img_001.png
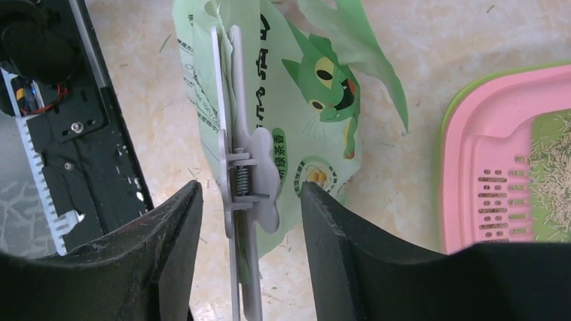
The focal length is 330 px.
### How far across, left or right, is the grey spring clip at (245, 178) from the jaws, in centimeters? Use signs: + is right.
-0.4

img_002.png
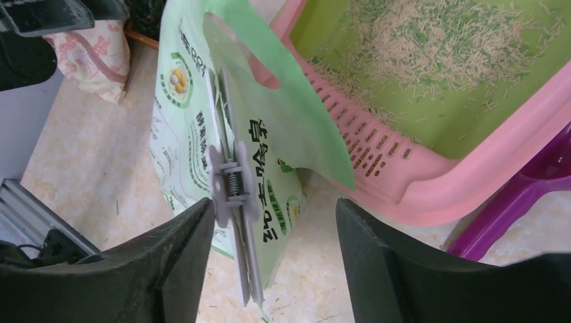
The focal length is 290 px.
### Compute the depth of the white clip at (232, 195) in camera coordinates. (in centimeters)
15.3

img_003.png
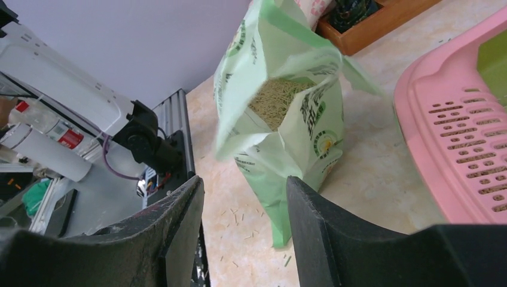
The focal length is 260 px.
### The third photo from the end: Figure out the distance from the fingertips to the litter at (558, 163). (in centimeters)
38.1

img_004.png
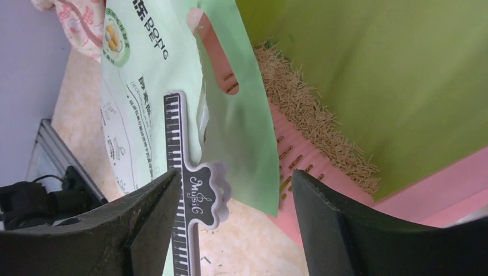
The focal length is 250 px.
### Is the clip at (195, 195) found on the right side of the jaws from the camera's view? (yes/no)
No.

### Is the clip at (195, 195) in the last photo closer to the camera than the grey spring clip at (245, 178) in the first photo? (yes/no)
No.

